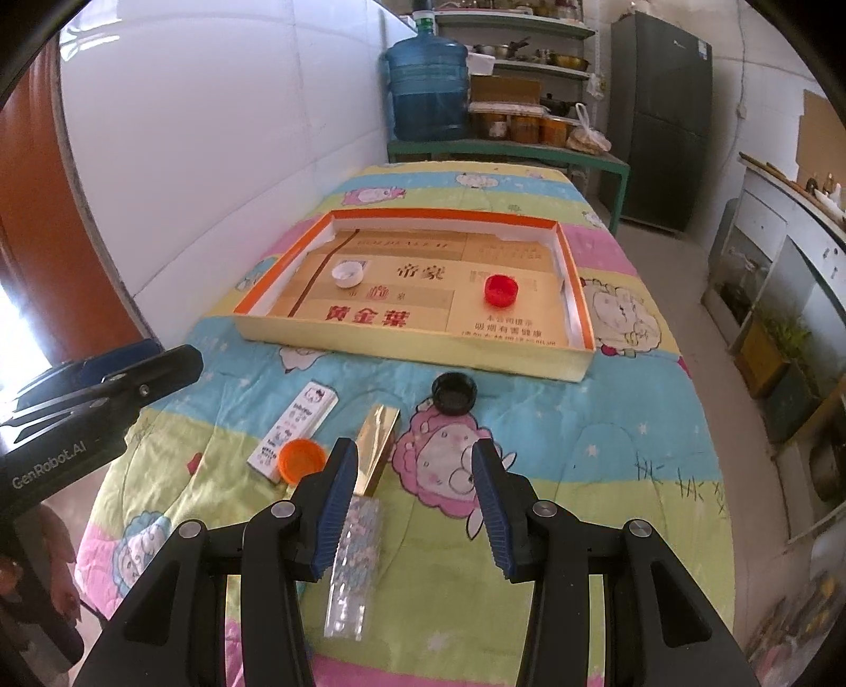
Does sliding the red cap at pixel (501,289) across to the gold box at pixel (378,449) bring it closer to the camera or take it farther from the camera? closer
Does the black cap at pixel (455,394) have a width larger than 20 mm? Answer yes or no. yes
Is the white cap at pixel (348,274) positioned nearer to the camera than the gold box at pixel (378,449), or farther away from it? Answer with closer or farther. farther
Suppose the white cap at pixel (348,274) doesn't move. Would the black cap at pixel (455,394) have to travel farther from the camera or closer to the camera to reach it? farther
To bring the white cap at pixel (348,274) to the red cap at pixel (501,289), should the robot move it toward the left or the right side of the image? right
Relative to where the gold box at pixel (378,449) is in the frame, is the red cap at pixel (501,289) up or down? up
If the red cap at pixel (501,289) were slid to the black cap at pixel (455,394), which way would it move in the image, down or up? down
